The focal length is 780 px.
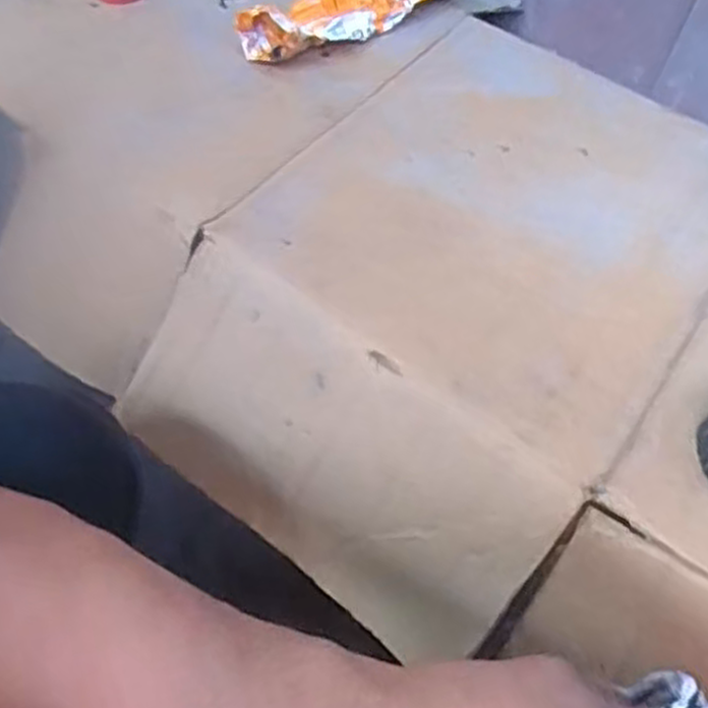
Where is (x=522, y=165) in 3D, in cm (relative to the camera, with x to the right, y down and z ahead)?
(11.9, -13.5, 55.4)

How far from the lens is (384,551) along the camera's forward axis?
45.4cm

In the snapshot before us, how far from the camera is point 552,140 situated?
1.877ft

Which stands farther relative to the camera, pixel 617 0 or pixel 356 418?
pixel 617 0

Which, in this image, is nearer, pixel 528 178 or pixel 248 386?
pixel 248 386

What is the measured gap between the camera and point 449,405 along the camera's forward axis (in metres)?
0.44

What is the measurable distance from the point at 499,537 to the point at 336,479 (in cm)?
9.7

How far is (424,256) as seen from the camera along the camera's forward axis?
488 mm

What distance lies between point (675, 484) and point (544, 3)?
1.681 ft

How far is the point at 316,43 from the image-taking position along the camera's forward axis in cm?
57.4

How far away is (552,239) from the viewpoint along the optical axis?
1.696 ft

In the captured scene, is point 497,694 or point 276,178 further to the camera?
point 276,178

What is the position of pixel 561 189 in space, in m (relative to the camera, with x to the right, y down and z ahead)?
(0.142, -0.114, 0.542)

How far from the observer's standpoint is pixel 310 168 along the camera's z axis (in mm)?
526

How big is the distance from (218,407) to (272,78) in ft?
0.84

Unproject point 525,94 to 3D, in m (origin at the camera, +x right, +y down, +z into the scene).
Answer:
(0.131, -0.201, 0.599)

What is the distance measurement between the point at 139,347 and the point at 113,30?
26.4cm

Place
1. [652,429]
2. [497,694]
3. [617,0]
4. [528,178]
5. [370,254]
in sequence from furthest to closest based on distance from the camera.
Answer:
[617,0] → [528,178] → [370,254] → [652,429] → [497,694]

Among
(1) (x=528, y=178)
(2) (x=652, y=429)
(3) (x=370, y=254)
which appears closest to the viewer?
(2) (x=652, y=429)

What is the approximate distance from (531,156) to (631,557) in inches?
11.24

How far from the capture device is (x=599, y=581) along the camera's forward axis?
1.383ft

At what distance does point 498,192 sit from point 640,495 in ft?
0.74

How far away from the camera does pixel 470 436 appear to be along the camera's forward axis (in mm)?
435
